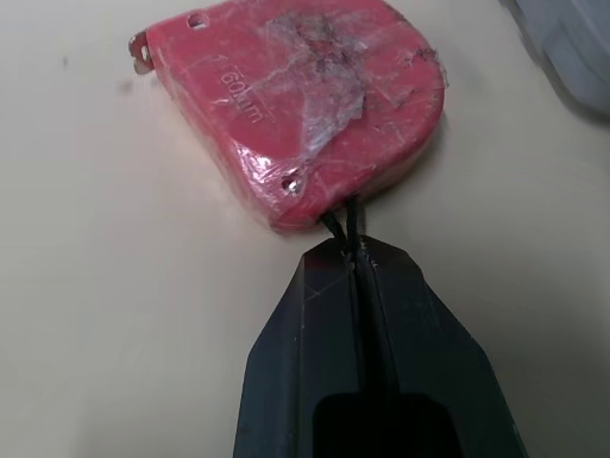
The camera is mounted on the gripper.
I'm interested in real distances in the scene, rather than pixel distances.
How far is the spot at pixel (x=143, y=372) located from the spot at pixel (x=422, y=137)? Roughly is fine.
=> 0.07 m.
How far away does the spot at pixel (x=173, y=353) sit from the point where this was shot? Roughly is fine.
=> 0.09 m.
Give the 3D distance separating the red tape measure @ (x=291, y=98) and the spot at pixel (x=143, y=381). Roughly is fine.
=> 0.06 m.
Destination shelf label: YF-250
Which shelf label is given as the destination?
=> The destination shelf label is YF-250.
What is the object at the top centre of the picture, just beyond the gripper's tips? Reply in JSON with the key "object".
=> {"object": "tape measure"}
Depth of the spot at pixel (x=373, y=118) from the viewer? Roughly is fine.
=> 0.10 m.
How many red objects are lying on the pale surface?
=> Just one
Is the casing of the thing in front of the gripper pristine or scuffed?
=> Scuffed and worn
